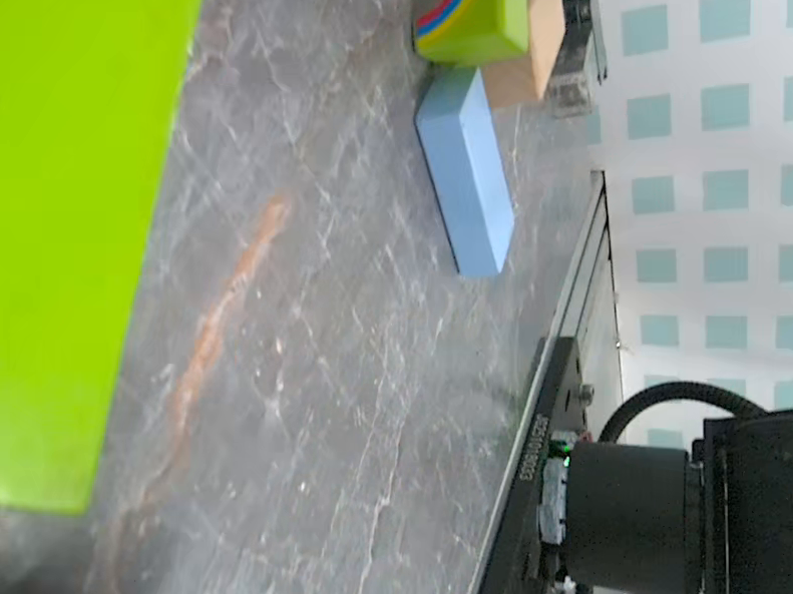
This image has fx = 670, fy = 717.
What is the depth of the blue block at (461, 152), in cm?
21.7
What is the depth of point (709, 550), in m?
0.271
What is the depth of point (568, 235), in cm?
42.1
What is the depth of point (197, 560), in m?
0.117
